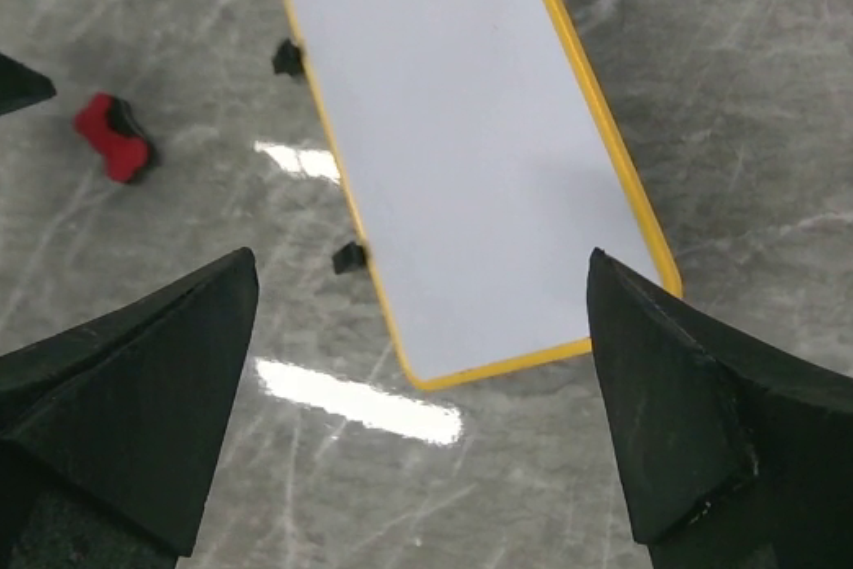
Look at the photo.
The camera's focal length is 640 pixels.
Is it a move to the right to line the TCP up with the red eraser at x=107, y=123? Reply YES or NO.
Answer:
NO
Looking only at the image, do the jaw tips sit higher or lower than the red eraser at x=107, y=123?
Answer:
lower
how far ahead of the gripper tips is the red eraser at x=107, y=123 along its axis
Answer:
26.1 cm
